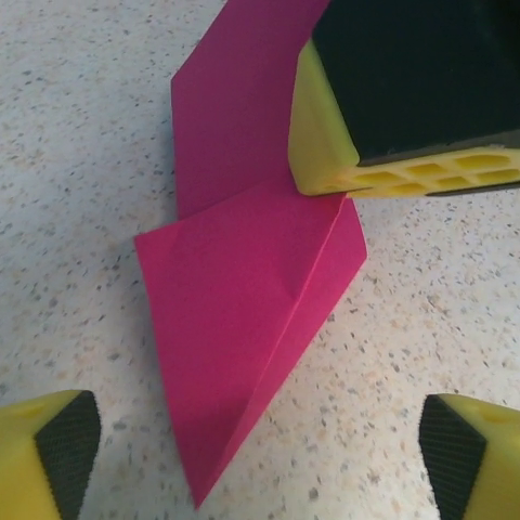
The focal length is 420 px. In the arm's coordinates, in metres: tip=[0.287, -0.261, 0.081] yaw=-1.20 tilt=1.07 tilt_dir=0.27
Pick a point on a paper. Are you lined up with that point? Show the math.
Paper: at (243, 293)
Going straight down, the gripper lands at: (232, 455)
Offset right in the image ≈ -0.002 m
Offset up in the image ≈ 0.043 m
Image right, in the arm's axes = (cos(yaw), sin(yaw)) = (cos(-1.20), sin(-1.20)) = (0.362, -0.932)
Image up, in the arm's axes = (-sin(yaw), cos(yaw)) = (0.932, 0.362)
Move = offset right × image right + offset up × image up = -0.002 × (0.362, -0.932) + 0.043 × (0.932, 0.362) = (0.039, 0.017) m
Goal = tip + move = (0.287, -0.261) + (0.039, 0.017) = (0.326, -0.244) m
Distance to move = √(0.039² + 0.017²) = 0.043 m
Lined up (within 0.02 m)? 0.043 ≥ 0.02, so no
